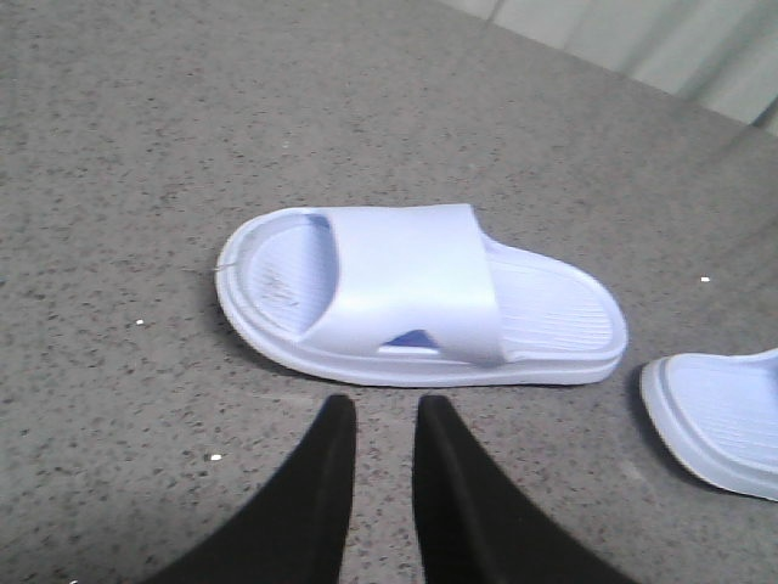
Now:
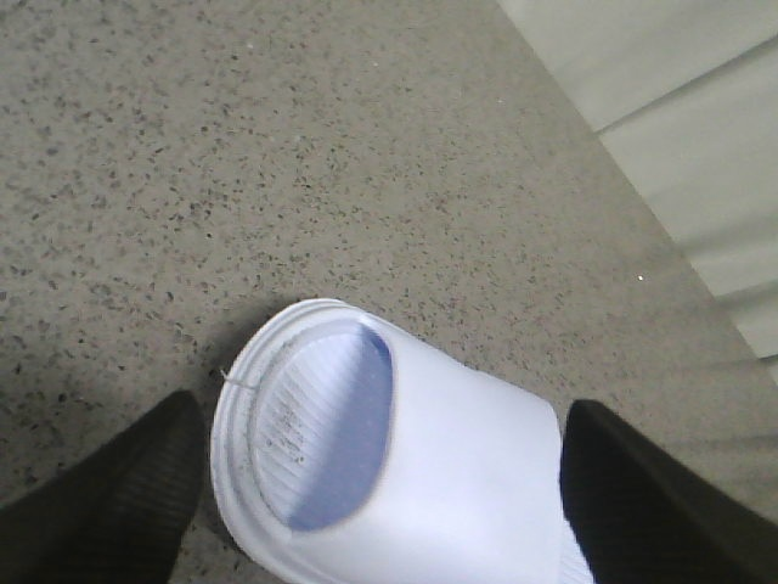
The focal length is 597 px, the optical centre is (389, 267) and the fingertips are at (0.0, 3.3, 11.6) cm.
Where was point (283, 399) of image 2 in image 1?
[264, 273]
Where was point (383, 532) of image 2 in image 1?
[354, 313]
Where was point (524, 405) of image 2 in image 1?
[442, 214]
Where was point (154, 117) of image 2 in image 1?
[112, 156]
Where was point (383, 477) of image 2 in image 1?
[340, 287]
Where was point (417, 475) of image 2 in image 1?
[366, 275]
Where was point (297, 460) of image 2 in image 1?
[293, 304]
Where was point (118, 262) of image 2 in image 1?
[128, 245]
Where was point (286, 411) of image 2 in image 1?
[270, 279]
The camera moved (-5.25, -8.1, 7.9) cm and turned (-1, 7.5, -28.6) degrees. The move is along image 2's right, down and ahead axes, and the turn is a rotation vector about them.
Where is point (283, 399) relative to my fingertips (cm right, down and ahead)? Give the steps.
In image 1: (264, 273)
Lens distortion: small
Corrected for the turn = (264, 273) rotated by (1, -7.5, 28.6) degrees = (198, 181)
Disparity in y = 181 - 399 = -218 px
Pixels from centre = 181 - 267 = -86 px
Depth = (focal length * move down - pixels from centre * move ahead) / disparity = (597 * (-8.1) - (-86) * 7.9) / (-218) = (-4835.7 - (-679.4)) / (-218) = -4156.3 / (-218) = 19.1 cm
Right of the camera = (x - centre x) * depth / focal length = (283 - 389) * 19.1 / 597 = -3.4 cm
Down from the camera = (y - centre y) * depth / focal length = (399 - 267) * 19.1 / 597 = 4.2 cm
Offset = (right, down, depth) - fingertips = (-3.4, 4.2, 19.1) - (0.0, 3.3, 11.6) = (-3.4, 0.9, 7.5) cm
Between the fingers? no
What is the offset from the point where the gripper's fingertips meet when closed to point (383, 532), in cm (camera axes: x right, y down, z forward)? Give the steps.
In image 1: (354, 313)
Lens distortion: small
Corrected for the turn = (354, 313) rotated by (1, -7.5, 28.6) degrees = (262, 262)
Disparity in y = 262 - 532 = -270 px
Pixels from centre = 262 - 267 = -5 px
Depth = (focal length * move down - pixels from centre * move ahead) / disparity = (597 * (-8.1) - (-5) * 7.9) / (-270) = (-4835.7 - (-39.5)) / (-270) = -4796.2 / (-270) = 17.8 cm
Right of the camera = (x - centre x) * depth / focal length = (383 - 389) * 17.8 / 597 = -0.2 cm
Down from the camera = (y - centre y) * depth / focal length = (532 - 267) * 17.8 / 597 = 7.9 cm
Offset = (right, down, depth) - fingertips = (-0.2, 7.9, 17.8) - (0.0, 3.3, 11.6) = (-0.2, 4.6, 6.2) cm
Between the fingers? no
